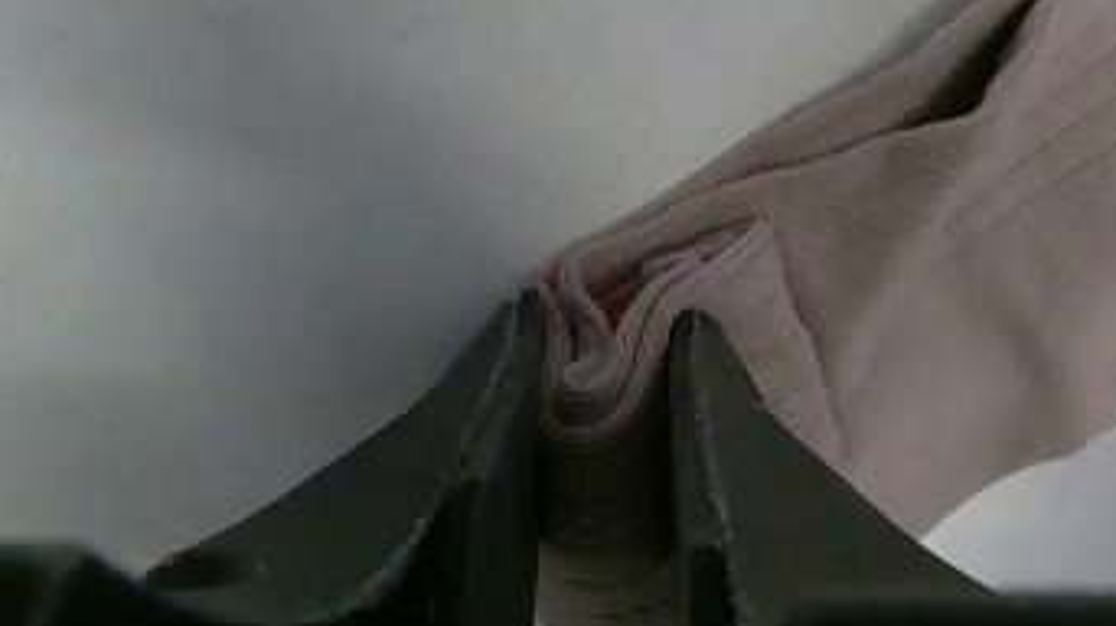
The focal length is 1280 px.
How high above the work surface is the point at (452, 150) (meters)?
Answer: Its height is 0.000m.
